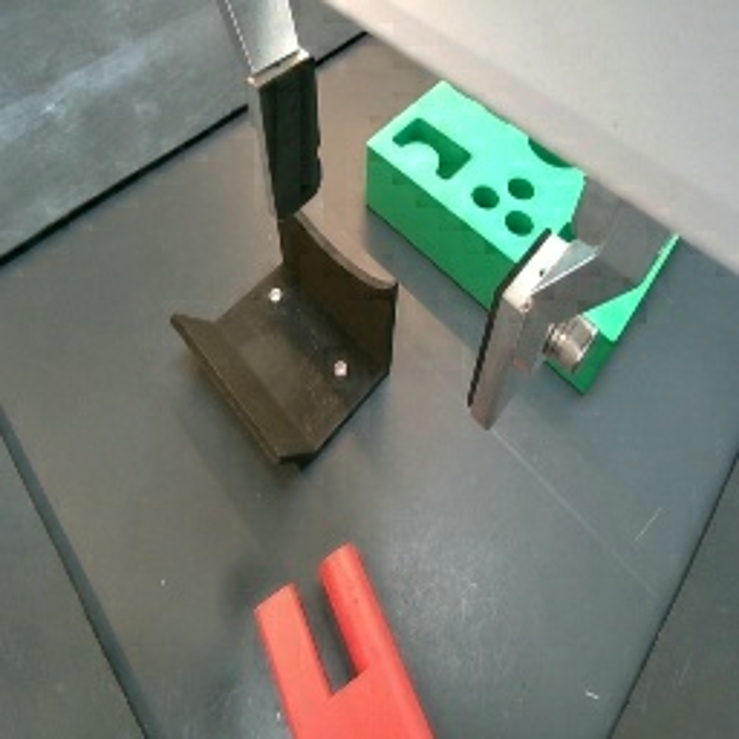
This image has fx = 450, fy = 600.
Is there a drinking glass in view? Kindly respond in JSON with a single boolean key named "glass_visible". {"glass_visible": false}
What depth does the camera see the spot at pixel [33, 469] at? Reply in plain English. Approximately 30.6 cm.
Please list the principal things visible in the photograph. Green block, dark bracket, red forked object, gripper fingers, dark surface
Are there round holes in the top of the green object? Yes, the top of the green object has round holes in it.
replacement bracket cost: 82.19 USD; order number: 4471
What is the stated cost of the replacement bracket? The stated cost of the replacement bracket is 82.19 USD.
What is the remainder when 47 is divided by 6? The remainder is 5.
